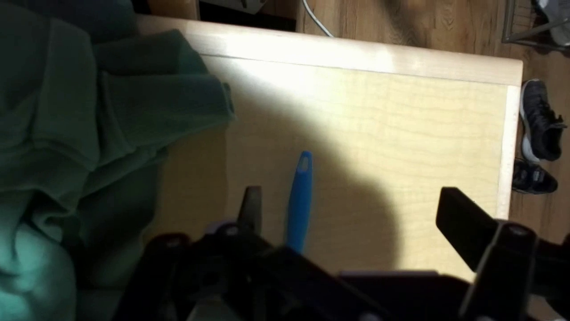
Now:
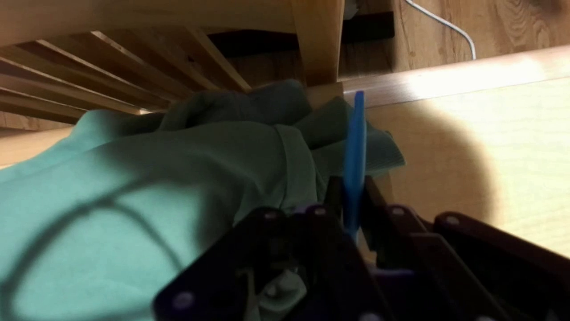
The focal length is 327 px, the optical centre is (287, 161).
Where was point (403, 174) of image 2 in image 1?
[242, 142]
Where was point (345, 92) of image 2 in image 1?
[190, 31]
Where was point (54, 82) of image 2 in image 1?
out of view
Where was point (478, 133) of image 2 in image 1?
[327, 113]
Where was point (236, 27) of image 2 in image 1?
out of view
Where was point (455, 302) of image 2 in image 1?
on the gripper
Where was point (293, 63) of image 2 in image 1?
hidden
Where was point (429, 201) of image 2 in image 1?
[266, 180]
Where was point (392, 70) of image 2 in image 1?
hidden
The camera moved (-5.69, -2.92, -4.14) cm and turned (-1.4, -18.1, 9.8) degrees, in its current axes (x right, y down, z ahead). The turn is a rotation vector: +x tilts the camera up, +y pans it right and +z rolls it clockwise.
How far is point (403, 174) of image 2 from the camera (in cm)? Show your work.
Same point in image 1: (242, 142)
Lens distortion: small
Without the rotation = (242, 142) rotated by (1.4, 18.1, -9.8) degrees = (342, 133)
Parallax in x = 342 - 403 = -61 px
Pixels from centre = 342 - 287 = 55 px
Depth = (focal length * move right - pixels from centre * move ahead) / parallax = (327 * (-5.69) - 55 * (-4.14)) / (-61) = (-1860.63 - (-227.7)) / (-61) = -1632.93 / (-61) = 26.8 cm
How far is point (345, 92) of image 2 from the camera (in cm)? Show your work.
Same point in image 1: (190, 31)
Lens distortion: small
Without the rotation = (190, 31) rotated by (1.4, 18.1, -9.8) degrees = (275, 38)
Parallax in x = 275 - 345 = -70 px
Pixels from centre = 275 - 287 = -12 px
Depth = (focal length * move right - pixels from centre * move ahead) / parallax = (327 * (-5.69) - (-12) * (-4.14)) / (-70) = (-1860.63 - 49.68) / (-70) = -1910.31 / (-70) = 27.3 cm
